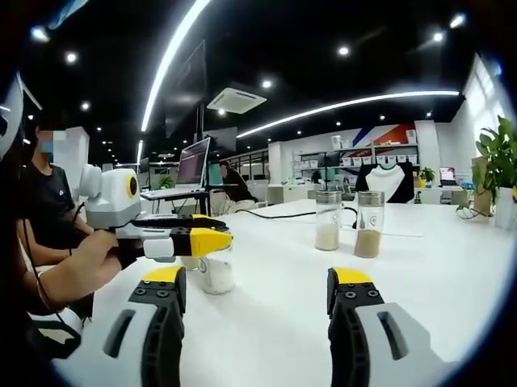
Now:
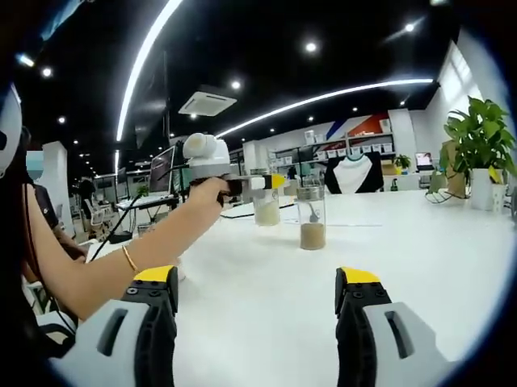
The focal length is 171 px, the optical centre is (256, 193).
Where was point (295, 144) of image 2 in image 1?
[321, 148]
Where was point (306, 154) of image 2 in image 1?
[332, 159]
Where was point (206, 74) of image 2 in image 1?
[236, 71]
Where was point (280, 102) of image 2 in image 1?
[308, 105]
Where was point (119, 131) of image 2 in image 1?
[144, 121]
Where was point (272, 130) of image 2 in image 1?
[299, 132]
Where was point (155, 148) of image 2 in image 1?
[180, 141]
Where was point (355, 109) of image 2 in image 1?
[382, 117]
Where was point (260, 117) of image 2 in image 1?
[288, 118]
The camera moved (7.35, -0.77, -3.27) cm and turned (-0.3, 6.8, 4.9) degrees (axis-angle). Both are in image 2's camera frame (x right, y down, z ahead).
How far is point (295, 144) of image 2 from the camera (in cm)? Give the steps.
In image 1: (321, 148)
Lens distortion: small
Corrected for the turn = (321, 148) rotated by (0.3, -6.8, -4.9) degrees = (295, 144)
Parallax in x = 295 - 295 = 0 px, too small to triangulate
Depth ≈ 557.7 cm
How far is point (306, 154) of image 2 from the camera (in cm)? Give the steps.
In image 1: (332, 159)
Lens distortion: too large to triangulate
Depth ≈ 375.0 cm
